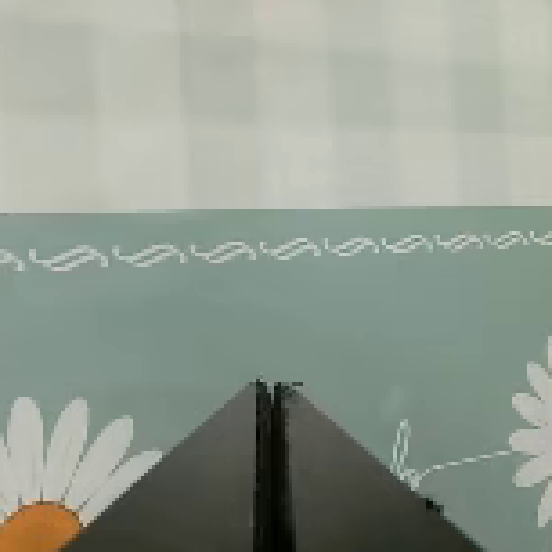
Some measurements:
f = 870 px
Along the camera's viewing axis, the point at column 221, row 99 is 38.0 cm out.
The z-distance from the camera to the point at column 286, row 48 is 39.9 cm.
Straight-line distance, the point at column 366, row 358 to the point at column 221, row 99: 13.9 cm.
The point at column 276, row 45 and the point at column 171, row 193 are 8.8 cm apart.
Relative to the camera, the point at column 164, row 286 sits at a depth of 36.2 cm.
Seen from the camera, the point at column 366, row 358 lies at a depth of 41.3 cm.
